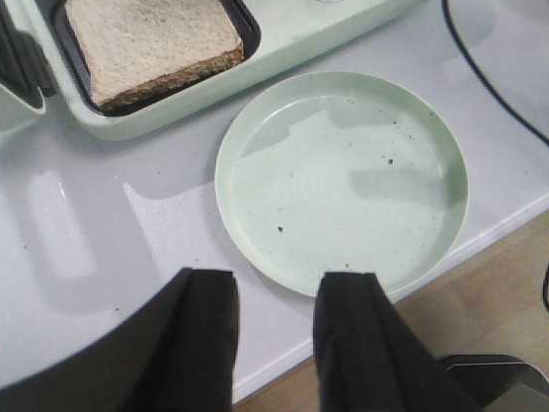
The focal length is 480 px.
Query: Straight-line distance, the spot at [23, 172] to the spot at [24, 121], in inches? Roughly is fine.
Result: 4in
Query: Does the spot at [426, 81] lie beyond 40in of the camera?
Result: no
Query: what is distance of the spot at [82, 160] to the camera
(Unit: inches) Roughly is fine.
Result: 15in
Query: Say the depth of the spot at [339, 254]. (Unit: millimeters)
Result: 351mm
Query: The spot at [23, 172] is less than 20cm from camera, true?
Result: no
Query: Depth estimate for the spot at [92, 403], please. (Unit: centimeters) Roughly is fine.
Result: 6cm
